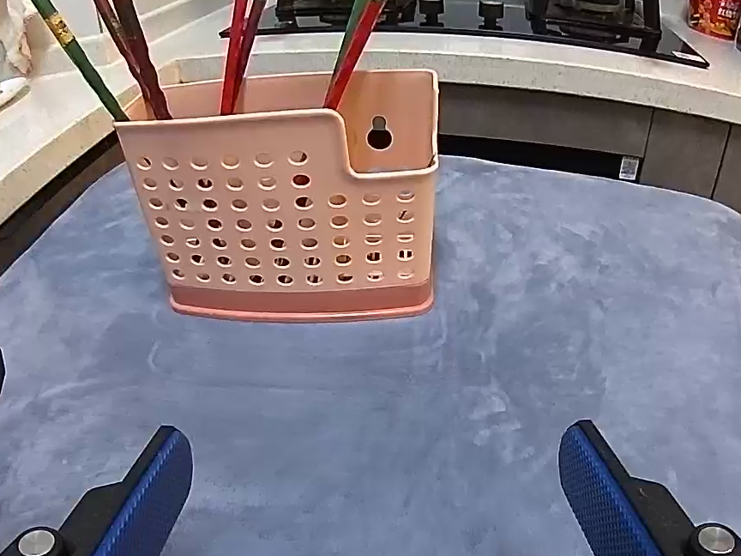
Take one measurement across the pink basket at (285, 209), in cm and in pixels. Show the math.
Physical size ≈ 15.9 cm
Opposite edges: (275, 75), (284, 320)
Size in pixels = √((284 − 275)² + (320 − 75)²) = 245 px
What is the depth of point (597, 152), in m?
0.67
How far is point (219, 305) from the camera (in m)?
0.35
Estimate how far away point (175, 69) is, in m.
0.69
